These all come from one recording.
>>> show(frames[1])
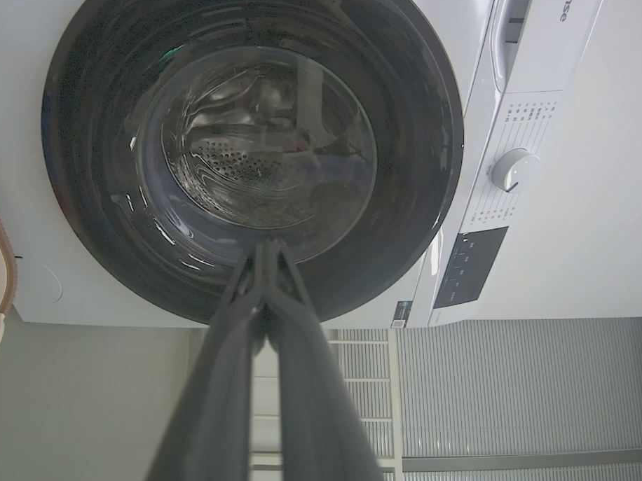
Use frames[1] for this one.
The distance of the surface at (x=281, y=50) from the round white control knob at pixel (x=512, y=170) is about 0.331 metres.
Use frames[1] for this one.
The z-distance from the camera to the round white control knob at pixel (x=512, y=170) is 0.472 metres.
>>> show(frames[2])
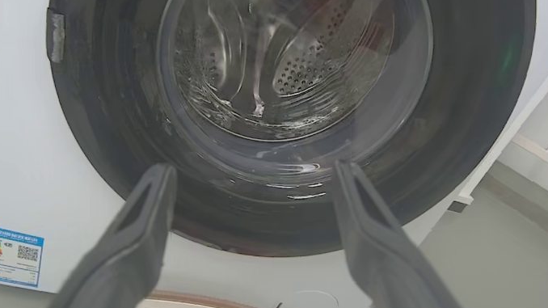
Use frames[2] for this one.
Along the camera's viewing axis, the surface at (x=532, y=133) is 1.945 metres out.
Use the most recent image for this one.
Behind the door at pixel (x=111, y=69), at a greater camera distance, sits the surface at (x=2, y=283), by 0.184 metres.
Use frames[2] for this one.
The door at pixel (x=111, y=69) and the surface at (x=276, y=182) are 0.243 metres apart.
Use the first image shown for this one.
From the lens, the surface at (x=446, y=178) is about 0.433 metres away.
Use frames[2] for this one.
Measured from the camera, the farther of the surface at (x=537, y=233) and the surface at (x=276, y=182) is the surface at (x=537, y=233).
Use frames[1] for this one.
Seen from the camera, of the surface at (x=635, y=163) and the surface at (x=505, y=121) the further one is the surface at (x=635, y=163).
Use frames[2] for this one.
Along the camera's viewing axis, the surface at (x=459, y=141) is 0.468 metres out.
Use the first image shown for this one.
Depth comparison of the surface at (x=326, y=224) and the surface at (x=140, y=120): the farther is the surface at (x=326, y=224).
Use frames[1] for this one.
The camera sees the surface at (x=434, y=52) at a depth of 0.358 metres.
